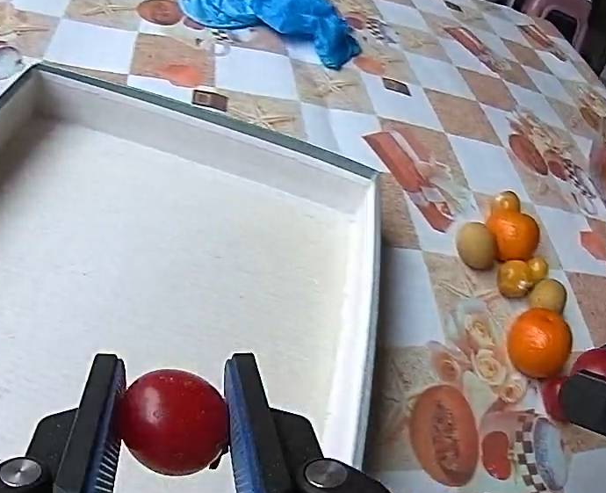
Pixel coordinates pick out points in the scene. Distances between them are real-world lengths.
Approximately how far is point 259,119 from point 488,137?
21.3 cm

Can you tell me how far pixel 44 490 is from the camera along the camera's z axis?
0.232 ft

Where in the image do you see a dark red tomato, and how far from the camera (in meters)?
(171,421), 0.101 meters

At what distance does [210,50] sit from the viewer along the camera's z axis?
0.41 m

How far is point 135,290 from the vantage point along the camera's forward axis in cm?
24.0

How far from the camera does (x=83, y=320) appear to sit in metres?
0.22

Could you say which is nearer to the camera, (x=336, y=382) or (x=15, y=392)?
(x=15, y=392)

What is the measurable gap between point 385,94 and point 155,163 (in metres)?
0.22

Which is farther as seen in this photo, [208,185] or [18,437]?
[208,185]

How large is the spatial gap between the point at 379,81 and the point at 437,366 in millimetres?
268

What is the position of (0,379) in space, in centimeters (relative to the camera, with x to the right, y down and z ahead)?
(-11.8, 5.5, 18.7)

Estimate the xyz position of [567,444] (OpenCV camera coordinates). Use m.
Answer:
(0.156, 0.109, 0.269)

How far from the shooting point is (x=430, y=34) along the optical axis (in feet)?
1.87

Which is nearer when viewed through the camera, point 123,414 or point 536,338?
point 123,414

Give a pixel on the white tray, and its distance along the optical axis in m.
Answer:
(30, 298), 0.216 m

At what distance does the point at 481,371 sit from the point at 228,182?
178 mm

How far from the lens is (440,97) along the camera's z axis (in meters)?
0.47

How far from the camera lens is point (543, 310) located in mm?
286

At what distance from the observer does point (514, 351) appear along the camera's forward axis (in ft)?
0.93
